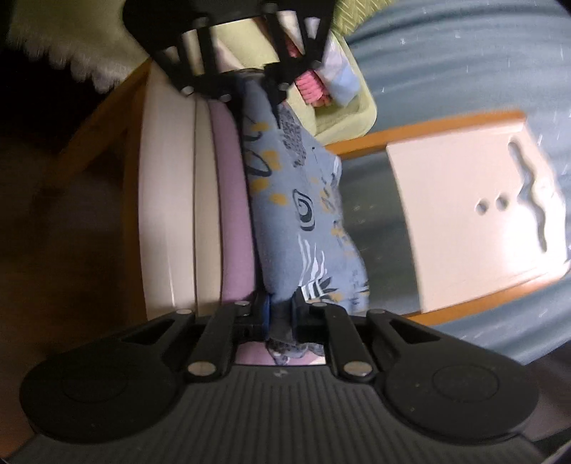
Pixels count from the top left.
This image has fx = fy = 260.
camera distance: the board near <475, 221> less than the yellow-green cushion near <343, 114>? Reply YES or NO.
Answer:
YES
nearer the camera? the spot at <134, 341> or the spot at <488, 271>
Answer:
spot at <134, 341>
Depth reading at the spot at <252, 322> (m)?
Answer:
0.091
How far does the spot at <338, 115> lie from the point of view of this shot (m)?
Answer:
0.630
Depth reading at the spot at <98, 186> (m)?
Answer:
0.605
